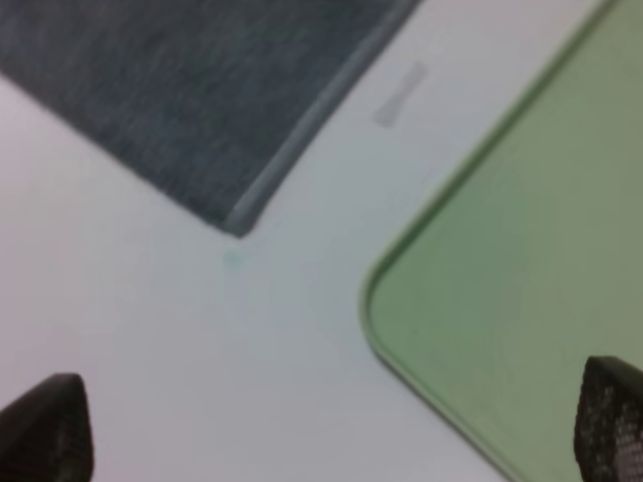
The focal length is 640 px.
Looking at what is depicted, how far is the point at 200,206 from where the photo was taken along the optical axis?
0.314 meters

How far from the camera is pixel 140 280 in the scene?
0.314m

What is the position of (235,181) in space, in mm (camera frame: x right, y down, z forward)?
(-43, -29, 317)

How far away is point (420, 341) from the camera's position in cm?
33.3

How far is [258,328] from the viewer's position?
1.054 ft

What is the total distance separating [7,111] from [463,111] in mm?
229

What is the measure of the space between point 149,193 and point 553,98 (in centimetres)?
21.9

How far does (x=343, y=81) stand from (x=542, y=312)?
0.527 ft

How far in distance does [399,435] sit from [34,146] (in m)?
0.230

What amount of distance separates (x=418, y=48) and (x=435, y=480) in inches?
8.88

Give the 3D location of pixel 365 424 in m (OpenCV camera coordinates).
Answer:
(0.022, 0.094, 0.327)

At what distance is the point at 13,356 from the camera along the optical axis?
303 mm

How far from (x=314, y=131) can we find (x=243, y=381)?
13.2cm

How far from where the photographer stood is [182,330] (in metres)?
0.316

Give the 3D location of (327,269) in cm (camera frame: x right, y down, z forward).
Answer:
(0.3, 1.5, 32.8)

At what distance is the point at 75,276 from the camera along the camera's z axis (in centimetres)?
31.0

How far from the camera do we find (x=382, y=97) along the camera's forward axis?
0.339 m

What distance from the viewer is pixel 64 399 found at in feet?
0.313
